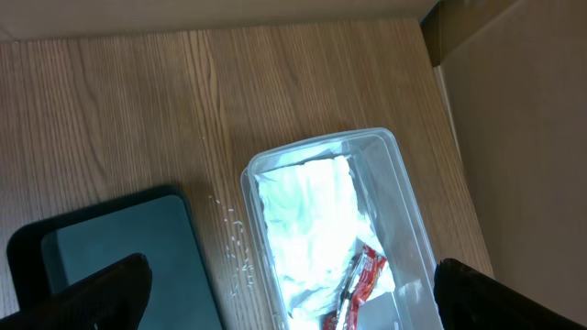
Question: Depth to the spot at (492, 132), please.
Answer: Around 18.6 inches.

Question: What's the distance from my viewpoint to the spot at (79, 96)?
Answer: Around 15.2 inches.

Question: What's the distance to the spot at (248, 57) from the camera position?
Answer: Around 17.8 inches.

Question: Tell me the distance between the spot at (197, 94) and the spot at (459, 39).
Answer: Around 17.7 inches.

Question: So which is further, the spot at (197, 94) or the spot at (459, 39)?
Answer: The spot at (459, 39).

